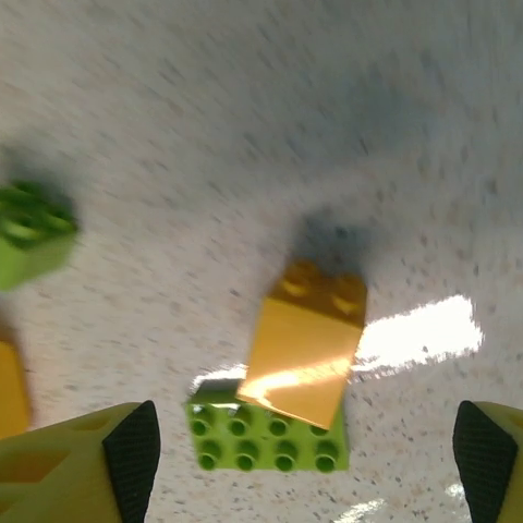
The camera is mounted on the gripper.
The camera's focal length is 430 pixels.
sideways move to the flat lime green brick located at (268, 438) (centimeters; use signs: + is left) = +1.4
TCP to the flat lime green brick located at (268, 438) along tool axis (centimeters) = 5.2
the orange-yellow brick located at (306, 350) range from camera (centimeters) = 12.8
gripper line to the flat lime green brick located at (268, 438), vertical (wrist cam) (centimeters; use signs: + is up) = -6.3
